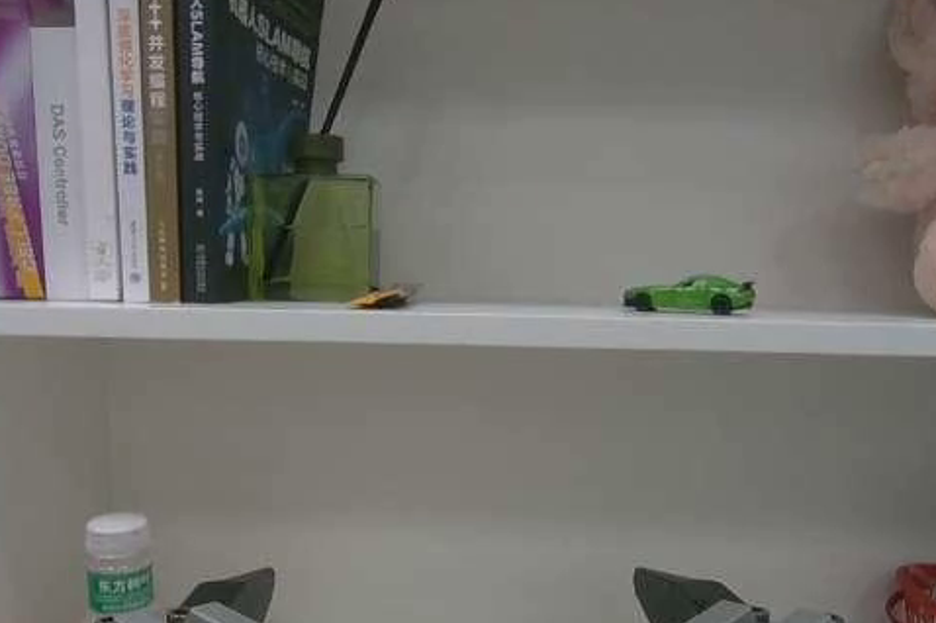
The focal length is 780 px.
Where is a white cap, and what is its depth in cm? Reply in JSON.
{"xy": [114, 533], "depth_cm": 49.4}
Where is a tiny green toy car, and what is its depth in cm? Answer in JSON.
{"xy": [702, 292], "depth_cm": 49.1}
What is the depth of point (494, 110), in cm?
65.2
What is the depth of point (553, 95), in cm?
64.8
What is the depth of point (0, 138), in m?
0.491
